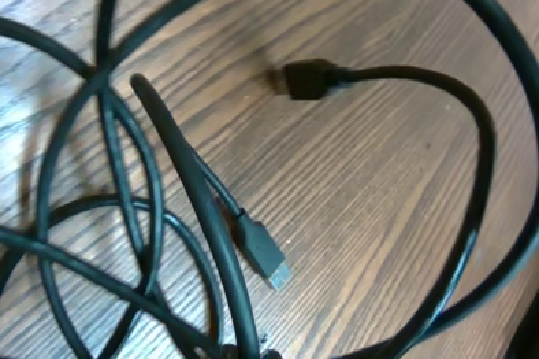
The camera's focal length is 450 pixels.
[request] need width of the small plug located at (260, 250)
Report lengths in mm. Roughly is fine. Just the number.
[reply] 16
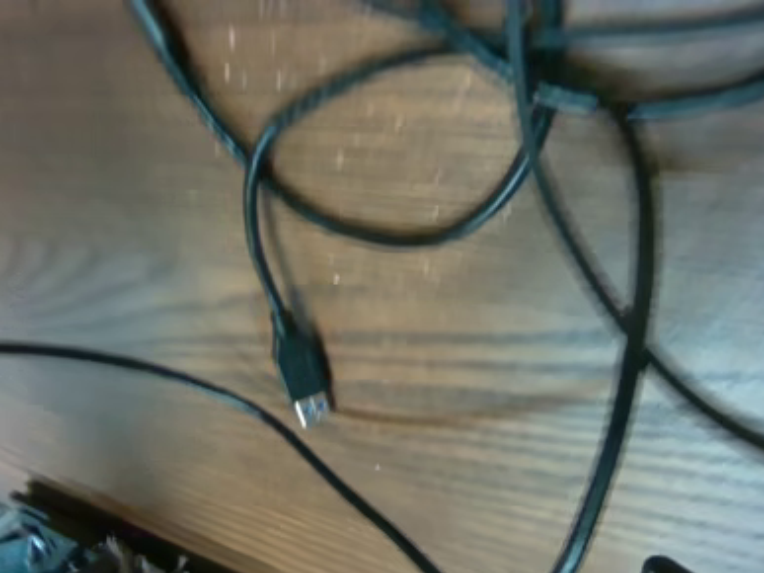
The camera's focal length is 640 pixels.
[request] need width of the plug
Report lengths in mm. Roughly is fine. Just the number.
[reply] 19
